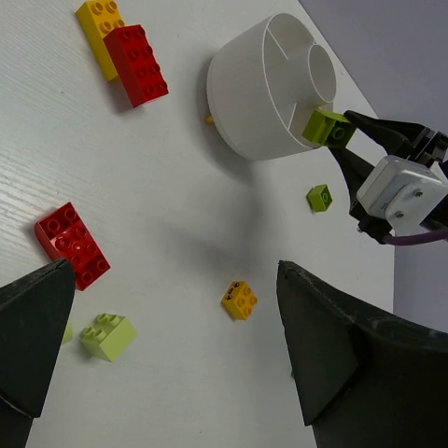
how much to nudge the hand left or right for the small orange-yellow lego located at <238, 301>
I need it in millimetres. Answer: 62 millimetres to the right
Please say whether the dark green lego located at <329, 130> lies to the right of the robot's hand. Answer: yes
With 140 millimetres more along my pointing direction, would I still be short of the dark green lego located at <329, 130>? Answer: yes
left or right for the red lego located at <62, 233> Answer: left
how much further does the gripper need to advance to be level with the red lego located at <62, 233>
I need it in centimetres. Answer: approximately 8.8 centimetres
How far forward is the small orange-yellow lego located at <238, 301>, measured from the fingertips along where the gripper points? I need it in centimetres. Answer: approximately 11.5 centimetres
